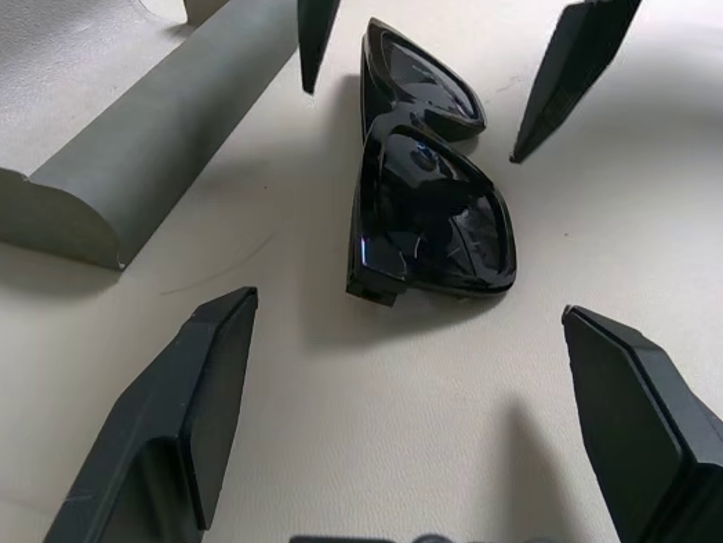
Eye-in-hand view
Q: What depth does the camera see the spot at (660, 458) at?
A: Estimated at 0.083 m.
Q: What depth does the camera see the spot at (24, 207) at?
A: Estimated at 0.145 m.
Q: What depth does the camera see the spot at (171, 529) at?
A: Estimated at 0.085 m.
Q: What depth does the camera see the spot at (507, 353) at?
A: Estimated at 0.152 m.
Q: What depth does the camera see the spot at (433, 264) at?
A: Estimated at 0.149 m.
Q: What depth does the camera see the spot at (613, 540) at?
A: Estimated at 0.119 m.
